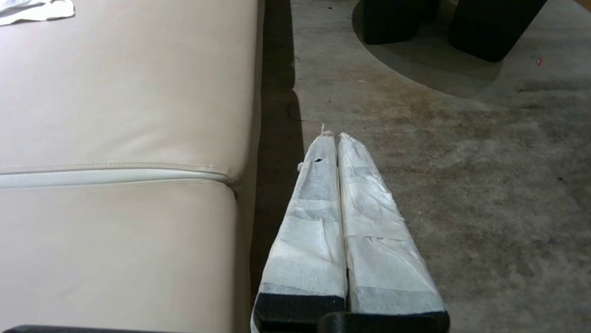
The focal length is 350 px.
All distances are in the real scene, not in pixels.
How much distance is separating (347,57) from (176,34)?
909 mm

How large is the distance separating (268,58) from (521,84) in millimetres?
962

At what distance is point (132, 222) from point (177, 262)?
71 mm

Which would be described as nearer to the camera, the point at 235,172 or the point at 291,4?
the point at 235,172

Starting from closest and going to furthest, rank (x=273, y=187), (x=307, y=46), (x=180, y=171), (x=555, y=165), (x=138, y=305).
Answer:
(x=138, y=305) < (x=180, y=171) < (x=273, y=187) < (x=555, y=165) < (x=307, y=46)

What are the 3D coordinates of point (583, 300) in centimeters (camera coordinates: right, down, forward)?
(63.9, 29.6, 76.6)

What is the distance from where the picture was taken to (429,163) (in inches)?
40.19

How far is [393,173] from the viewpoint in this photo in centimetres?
99.3

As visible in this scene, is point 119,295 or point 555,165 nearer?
point 119,295

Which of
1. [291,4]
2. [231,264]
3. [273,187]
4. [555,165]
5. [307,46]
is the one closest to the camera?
[231,264]

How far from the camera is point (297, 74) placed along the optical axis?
1.302 m

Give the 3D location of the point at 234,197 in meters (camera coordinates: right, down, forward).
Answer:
(-0.071, 0.036, 0.413)

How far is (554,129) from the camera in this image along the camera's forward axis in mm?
1131

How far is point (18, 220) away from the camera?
370 mm

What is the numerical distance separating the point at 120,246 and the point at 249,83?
0.999ft

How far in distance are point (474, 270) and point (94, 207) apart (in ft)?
2.584

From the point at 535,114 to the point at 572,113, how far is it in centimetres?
13.6

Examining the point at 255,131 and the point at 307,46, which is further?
the point at 307,46

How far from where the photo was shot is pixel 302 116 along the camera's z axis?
1147 millimetres

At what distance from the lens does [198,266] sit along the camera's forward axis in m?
0.336

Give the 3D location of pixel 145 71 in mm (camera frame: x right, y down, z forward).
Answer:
(-224, -142, 527)

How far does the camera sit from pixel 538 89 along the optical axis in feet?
4.165

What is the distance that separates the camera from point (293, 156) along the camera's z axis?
102.7 cm
